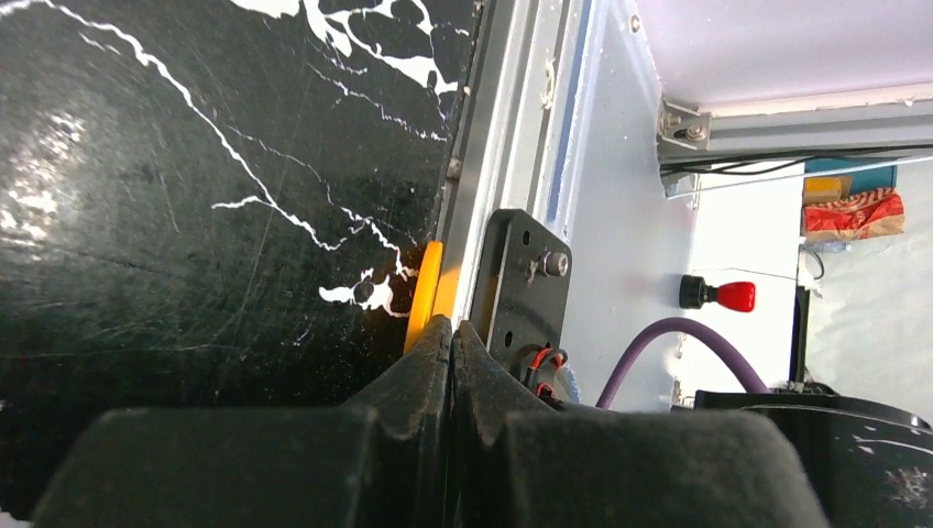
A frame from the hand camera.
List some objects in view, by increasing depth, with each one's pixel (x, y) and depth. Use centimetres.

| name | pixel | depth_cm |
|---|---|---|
| yellow plastic strip | [421, 308] | 13.8 |
| red and black knob | [694, 292] | 56.1 |
| red snack bag | [877, 212] | 175.4 |
| teal box | [870, 179] | 178.9 |
| yellow box | [815, 189] | 185.5 |

